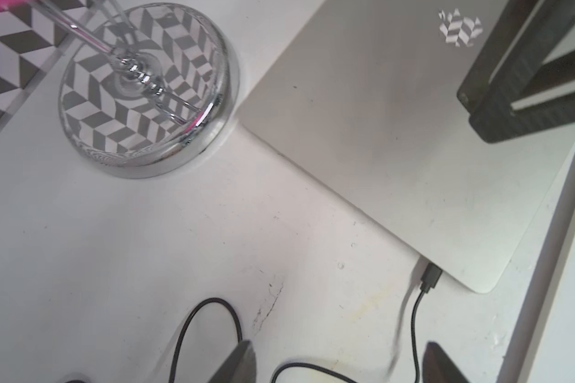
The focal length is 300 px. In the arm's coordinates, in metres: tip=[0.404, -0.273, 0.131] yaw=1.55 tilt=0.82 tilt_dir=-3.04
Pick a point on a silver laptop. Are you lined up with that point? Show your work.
Silver laptop: at (352, 106)
Going straight down, the gripper lands at: (341, 314)
Error right in the image: about 0.013 m
Error up in the image: about 0.139 m
Image right, in the arm's axes = (cos(yaw), sin(yaw)) = (cos(1.55), sin(1.55)) = (0.021, 1.000)
Image up, in the arm's axes = (-sin(yaw), cos(yaw)) = (-1.000, 0.021)
Move = error right * image right + error up * image up = 0.013 * (0.021, 1.000) + 0.139 * (-1.000, 0.021) = (-0.139, 0.016) m
Goal = tip + move = (0.404, -0.273) + (-0.139, 0.016) = (0.265, -0.257) m
Distance to move = sqrt((-0.139)^2 + 0.016^2) = 0.140 m
Lined up (within 0.02 m)? 0.140 >= 0.02, so no
